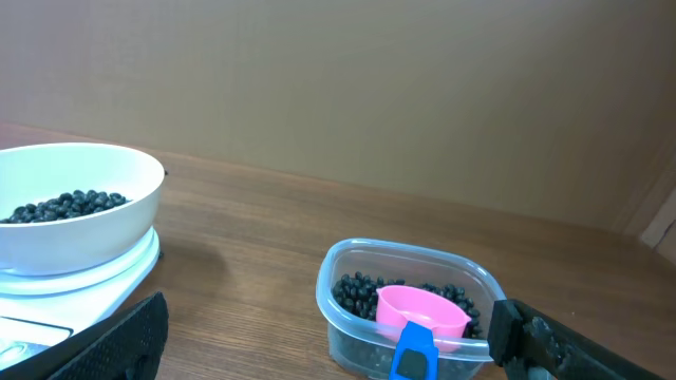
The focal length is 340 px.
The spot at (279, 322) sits 33 centimeters from the camera.
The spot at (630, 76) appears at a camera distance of 53 centimeters.
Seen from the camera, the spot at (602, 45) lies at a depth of 52 centimeters.
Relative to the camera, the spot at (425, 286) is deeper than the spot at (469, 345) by 10 centimeters.
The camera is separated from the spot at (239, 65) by 57 centimeters.
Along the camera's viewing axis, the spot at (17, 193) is 34 centimeters out.
